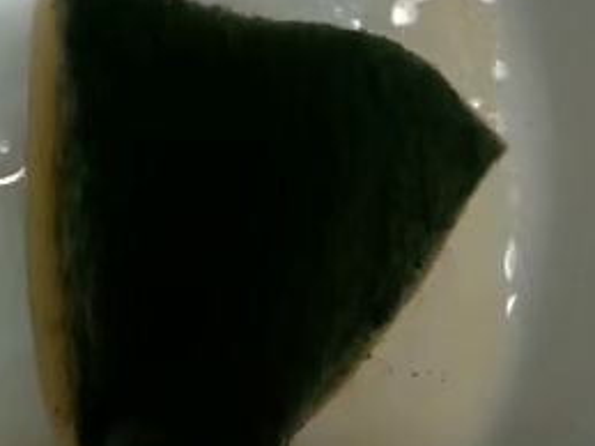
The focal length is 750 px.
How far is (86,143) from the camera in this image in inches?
3.11

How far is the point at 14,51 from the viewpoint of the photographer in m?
0.097

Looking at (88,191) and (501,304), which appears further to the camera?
(501,304)

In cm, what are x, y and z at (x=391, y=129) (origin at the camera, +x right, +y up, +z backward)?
(1.0, 1.0, -8.7)

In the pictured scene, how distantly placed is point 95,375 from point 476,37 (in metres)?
0.070

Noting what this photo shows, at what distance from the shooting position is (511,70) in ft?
0.362

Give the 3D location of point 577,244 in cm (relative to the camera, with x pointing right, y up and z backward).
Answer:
(3.7, -0.3, -11.0)

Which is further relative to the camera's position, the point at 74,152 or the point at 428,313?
the point at 428,313

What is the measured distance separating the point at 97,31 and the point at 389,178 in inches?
1.43

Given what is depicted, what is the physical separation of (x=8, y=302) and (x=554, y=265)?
0.076 metres

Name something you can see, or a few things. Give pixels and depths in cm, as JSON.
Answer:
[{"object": "sponge", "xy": [235, 237], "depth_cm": 7.9}]

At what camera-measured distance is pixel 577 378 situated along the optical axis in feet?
0.362

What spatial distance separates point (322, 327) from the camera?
8.2cm

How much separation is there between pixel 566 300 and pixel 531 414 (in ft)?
0.057

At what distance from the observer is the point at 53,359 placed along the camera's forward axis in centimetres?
8.9

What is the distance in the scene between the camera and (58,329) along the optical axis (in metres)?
0.084

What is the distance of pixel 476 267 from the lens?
0.113 metres
